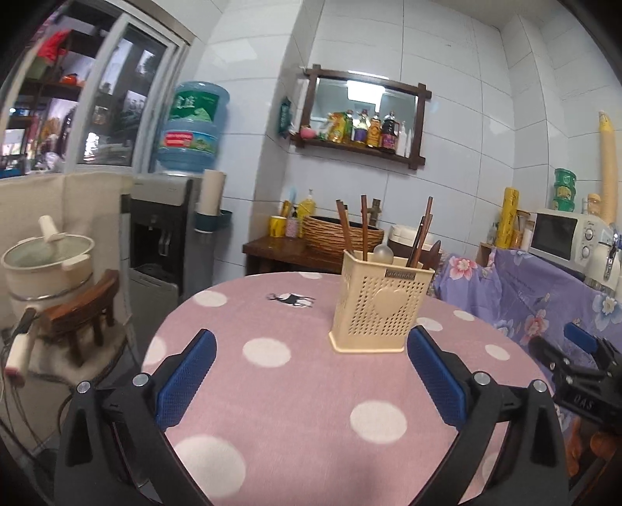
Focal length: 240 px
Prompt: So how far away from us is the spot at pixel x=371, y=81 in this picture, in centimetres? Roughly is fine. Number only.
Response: 108

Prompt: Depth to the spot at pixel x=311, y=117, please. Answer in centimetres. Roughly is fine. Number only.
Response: 124

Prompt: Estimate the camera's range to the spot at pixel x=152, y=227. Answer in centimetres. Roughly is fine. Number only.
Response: 79

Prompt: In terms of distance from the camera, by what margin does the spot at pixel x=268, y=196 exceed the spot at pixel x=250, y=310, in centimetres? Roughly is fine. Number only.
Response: 72

